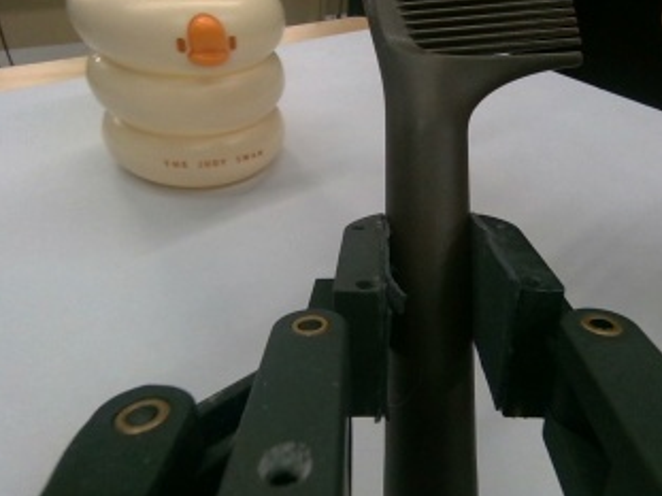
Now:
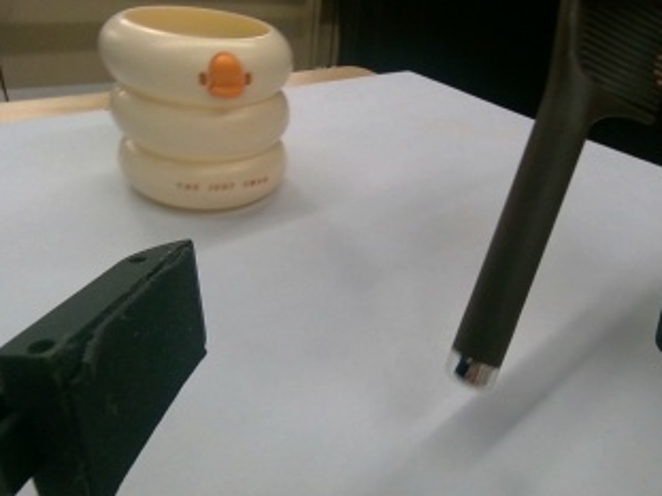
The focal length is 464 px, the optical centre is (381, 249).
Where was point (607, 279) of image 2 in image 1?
[632, 255]
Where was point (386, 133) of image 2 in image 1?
hidden
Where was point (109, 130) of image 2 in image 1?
[93, 102]
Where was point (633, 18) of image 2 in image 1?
out of view
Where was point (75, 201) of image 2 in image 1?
[61, 180]
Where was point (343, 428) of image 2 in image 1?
hidden
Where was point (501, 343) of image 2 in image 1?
hidden
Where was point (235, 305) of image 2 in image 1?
[228, 294]
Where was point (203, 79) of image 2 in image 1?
[181, 46]
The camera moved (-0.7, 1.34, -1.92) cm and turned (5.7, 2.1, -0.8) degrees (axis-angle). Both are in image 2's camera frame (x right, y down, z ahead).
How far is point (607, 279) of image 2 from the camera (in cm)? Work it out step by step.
In image 1: (632, 255)
Lens distortion: small
Without the rotation = (632, 255) rotated by (-5.7, -2.1, 0.8) degrees = (612, 304)
Parallax in y = 304 - 279 = 25 px
Pixels from centre = 304 - 249 = 55 px
Depth = (focal length * move down - pixels from centre * move ahead) / parallax = (464 * 1.34 - 55 * (-1.92)) / 25 = (621.76 - (-105.6)) / 25 = 727.36 / 25 = 29.1 cm
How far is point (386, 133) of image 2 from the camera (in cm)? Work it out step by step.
In image 1: hidden, so can't triangulate
Depth by eye: about 43.8 cm
